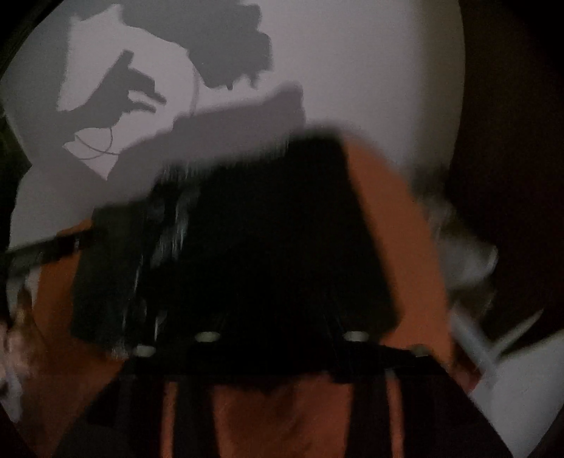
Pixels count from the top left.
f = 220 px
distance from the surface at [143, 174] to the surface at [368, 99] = 76cm
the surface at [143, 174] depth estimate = 63cm
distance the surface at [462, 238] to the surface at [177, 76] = 84cm
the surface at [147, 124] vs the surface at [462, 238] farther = The surface at [147, 124]
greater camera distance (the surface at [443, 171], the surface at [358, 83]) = The surface at [443, 171]
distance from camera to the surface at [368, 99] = 46cm
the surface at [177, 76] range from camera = 39cm
